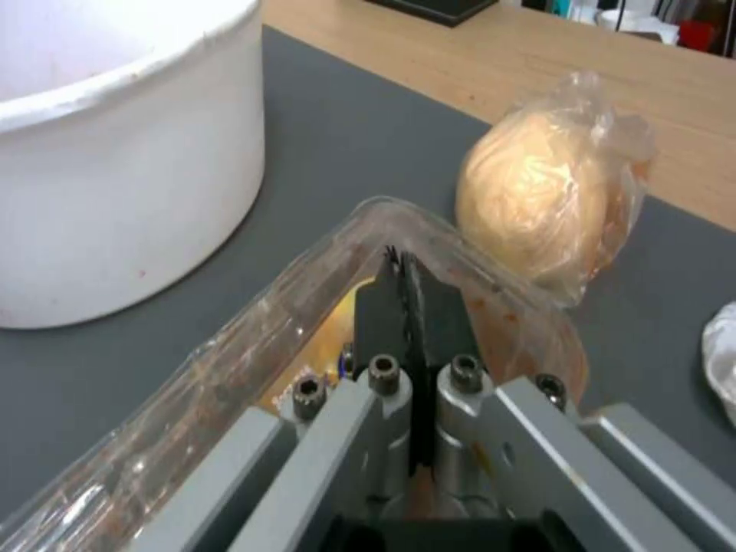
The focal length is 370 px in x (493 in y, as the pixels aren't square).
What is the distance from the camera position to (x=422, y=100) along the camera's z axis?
1.074 ft

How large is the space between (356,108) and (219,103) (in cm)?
15.7

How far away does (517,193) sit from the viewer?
0.583 feet

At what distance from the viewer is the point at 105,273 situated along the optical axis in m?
0.175

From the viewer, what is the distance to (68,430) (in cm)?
16.5

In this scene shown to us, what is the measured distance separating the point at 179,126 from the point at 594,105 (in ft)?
0.641

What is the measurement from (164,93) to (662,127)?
13.91 inches

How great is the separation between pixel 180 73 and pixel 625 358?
219 millimetres

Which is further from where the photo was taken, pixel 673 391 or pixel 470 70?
pixel 470 70

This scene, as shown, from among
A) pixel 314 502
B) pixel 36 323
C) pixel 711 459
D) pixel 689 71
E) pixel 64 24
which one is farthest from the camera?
pixel 689 71

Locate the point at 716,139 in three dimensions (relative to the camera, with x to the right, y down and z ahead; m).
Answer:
(0.269, -0.076, 0.286)

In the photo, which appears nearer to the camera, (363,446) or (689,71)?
(363,446)

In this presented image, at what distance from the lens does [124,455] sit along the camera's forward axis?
0.151m

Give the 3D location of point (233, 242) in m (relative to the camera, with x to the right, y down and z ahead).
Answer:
(-0.081, -0.013, 0.226)

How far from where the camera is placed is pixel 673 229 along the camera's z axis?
8.80 inches

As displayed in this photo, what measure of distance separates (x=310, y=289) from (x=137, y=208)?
0.085m

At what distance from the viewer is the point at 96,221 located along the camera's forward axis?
0.158 m

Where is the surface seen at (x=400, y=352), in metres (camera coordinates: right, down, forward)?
(0.009, 0.017, 0.103)

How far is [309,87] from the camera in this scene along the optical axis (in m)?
0.343

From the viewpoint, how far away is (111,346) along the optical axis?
186mm

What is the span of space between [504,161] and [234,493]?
0.543 feet

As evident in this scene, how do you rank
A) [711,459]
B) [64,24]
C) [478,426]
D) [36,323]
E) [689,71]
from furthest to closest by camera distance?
[689,71]
[64,24]
[36,323]
[711,459]
[478,426]

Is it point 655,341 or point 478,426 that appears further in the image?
point 655,341
